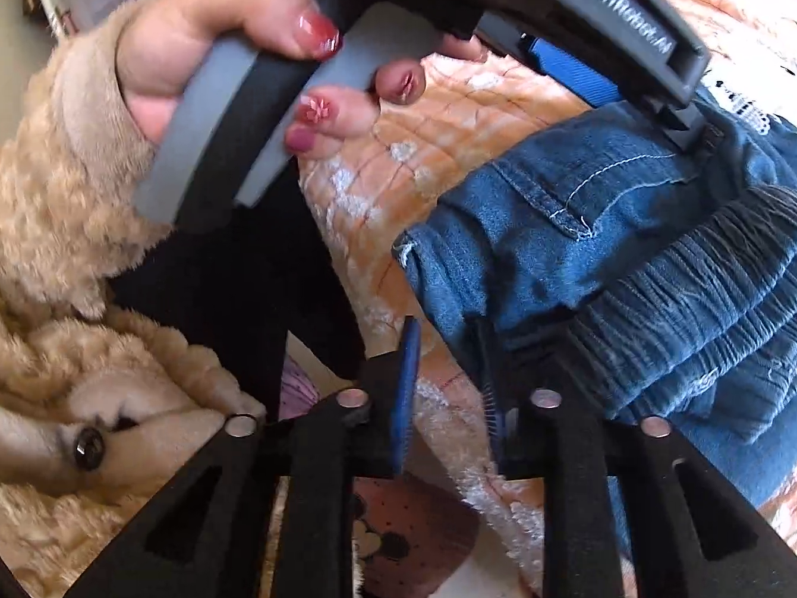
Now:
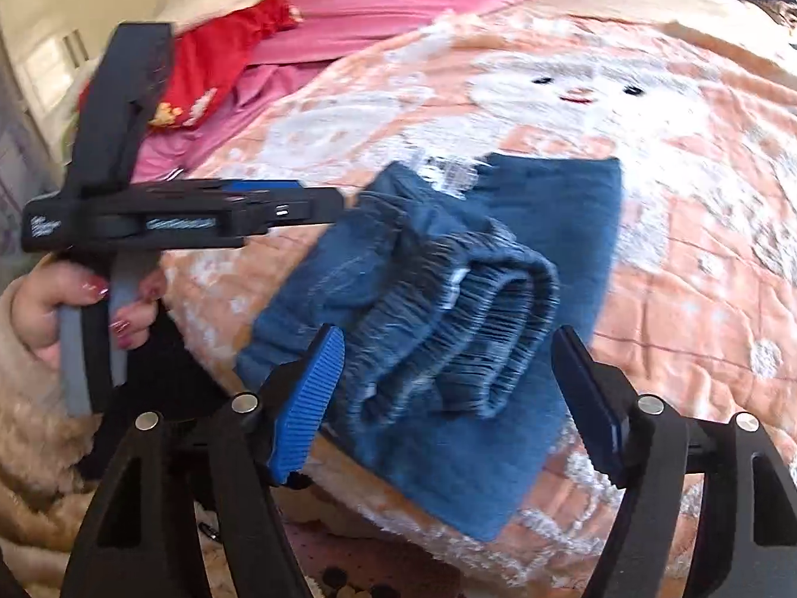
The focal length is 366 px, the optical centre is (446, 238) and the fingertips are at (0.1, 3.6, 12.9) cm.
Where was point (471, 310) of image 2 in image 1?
[786, 300]
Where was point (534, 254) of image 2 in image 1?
out of view
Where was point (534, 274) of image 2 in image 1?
out of view
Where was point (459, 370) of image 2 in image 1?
[756, 373]
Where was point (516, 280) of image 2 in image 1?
out of view
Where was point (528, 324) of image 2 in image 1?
out of view
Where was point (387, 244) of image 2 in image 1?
[688, 163]
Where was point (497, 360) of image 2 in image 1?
[791, 371]
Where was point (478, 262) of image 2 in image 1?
out of view
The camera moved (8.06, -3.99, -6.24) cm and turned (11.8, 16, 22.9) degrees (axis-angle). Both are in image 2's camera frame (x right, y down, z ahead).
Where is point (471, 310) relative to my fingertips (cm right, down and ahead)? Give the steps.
In image 1: (786, 300)
Lens distortion: too large to triangulate
Depth ≈ 16.3 cm
Right of the camera = (x - centre x) × depth / focal length = (471 - 446) × 16.3 / 366 = 1.1 cm
Down from the camera = (y - centre y) × depth / focal length = (310 - 238) × 16.3 / 366 = 3.2 cm
From the fingertips = (right, down, depth) - fingertips = (1.1, 3.2, 16.3) - (0.1, 3.6, 12.9) = (1.0, -0.4, 3.4) cm
If I closed now, would that point be between the fingertips? no
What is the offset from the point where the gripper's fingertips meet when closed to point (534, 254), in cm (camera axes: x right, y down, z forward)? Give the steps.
In image 1: out of view, so can't triangulate
Depth ≈ 16.9 cm
Right of the camera = (x - centre x) × depth / focal length = (534 - 446) × 16.9 / 366 = 4.1 cm
Down from the camera = (y - centre y) × depth / focal length = (254 - 238) × 16.9 / 366 = 0.7 cm
From the fingertips = (right, down, depth) - fingertips = (4.1, 0.7, 16.9) - (0.1, 3.6, 12.9) = (4.0, -2.9, 4.0) cm
If I closed now, would that point be between the fingertips? no
